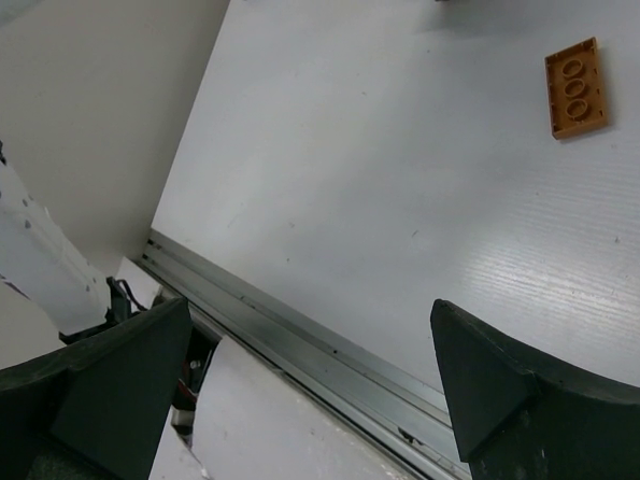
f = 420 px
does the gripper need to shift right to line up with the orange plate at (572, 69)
Yes.

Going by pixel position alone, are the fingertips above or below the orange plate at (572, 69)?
Below.

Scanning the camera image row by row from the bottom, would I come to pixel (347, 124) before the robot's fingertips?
No.

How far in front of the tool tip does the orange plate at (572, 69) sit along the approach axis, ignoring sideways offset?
0.205 metres.

